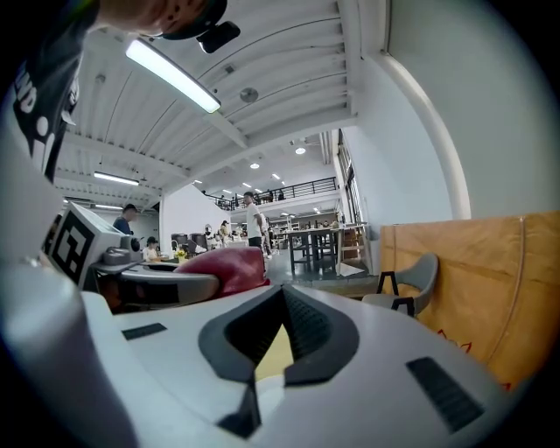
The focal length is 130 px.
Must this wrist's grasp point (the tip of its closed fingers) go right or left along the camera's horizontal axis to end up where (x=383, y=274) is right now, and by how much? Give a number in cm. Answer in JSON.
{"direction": "right", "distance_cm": 88.7}

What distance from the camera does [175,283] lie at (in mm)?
96

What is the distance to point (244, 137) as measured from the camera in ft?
7.165

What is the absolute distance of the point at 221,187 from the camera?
4836mm

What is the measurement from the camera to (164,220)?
3.551m

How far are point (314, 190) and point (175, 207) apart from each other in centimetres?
511.9

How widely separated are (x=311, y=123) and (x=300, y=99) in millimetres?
427

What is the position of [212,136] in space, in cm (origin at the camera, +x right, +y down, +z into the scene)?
(-127.8, -152.9, 202.4)

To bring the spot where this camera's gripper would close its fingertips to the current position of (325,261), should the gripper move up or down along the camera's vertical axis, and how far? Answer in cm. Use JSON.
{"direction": "down", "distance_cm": 75.6}

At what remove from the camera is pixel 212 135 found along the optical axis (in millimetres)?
2005

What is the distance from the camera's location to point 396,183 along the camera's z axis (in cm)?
107.1

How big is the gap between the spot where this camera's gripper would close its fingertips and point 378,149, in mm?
1923

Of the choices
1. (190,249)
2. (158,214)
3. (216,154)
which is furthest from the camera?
(158,214)

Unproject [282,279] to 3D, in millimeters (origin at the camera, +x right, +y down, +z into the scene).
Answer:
(12, 1077, 2207)

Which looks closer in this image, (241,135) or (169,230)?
(241,135)

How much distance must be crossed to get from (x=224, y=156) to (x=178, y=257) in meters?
2.129

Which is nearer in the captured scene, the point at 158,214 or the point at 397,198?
the point at 397,198

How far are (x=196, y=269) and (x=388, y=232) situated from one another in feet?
5.783

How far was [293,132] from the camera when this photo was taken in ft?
6.378

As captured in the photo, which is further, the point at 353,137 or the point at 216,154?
the point at 216,154

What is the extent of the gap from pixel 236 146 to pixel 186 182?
6.332 ft

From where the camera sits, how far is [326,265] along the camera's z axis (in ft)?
8.283

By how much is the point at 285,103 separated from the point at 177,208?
4588 mm

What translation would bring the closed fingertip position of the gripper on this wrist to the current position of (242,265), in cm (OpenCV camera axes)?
(-4.2, 0.6, 5.0)

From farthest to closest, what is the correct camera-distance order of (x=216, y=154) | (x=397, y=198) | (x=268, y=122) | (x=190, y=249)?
1. (x=190, y=249)
2. (x=216, y=154)
3. (x=268, y=122)
4. (x=397, y=198)

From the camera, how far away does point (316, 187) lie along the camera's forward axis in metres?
4.936

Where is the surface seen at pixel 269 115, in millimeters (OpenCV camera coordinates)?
(-203, -1690, 1808)
